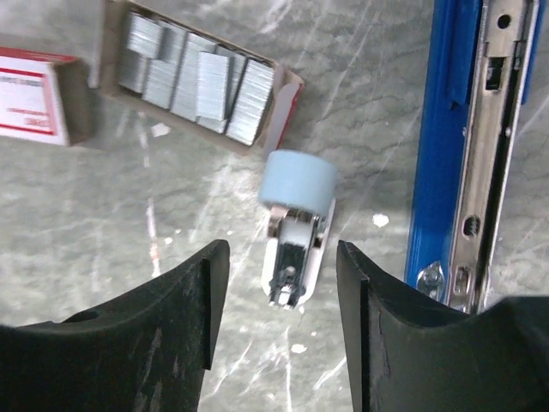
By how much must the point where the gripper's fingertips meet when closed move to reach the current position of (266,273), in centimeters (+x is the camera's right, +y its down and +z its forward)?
(-0.7, 1.7, 4.7)

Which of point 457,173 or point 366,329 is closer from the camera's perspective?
point 366,329

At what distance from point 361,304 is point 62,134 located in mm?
155

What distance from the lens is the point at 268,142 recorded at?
16.1cm

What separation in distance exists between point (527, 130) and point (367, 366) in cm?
12.4

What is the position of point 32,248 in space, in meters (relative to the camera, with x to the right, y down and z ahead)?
(-0.144, 0.025, 0.229)

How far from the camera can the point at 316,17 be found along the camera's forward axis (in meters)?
0.146

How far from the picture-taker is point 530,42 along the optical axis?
108 millimetres

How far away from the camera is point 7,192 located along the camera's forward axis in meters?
0.216

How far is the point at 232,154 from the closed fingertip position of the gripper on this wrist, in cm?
5.6

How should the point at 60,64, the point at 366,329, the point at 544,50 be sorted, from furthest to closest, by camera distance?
the point at 60,64 > the point at 544,50 > the point at 366,329

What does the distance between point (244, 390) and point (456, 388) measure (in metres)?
0.222

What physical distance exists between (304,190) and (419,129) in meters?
0.079

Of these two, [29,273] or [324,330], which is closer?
[324,330]

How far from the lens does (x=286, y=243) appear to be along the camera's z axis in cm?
17.1

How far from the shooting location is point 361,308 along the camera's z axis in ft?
0.286

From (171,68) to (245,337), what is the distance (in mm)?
153

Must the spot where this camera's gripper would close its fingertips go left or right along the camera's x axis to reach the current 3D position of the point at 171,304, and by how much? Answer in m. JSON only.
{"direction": "left", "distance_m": 0.027}

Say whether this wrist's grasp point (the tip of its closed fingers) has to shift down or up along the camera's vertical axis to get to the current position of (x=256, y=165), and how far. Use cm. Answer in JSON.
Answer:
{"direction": "up", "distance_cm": 3.7}

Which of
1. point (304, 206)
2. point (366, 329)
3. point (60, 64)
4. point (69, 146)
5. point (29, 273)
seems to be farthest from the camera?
point (29, 273)

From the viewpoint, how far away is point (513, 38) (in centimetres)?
11.1

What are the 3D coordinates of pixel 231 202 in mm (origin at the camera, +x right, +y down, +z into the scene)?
(-21, -2, 188)

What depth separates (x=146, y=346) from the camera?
0.070 meters

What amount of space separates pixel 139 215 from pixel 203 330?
108 millimetres

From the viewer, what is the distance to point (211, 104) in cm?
15.7

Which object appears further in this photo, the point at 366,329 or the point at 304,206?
the point at 304,206

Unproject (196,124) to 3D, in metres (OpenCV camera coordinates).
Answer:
(-0.035, -0.037, 0.168)
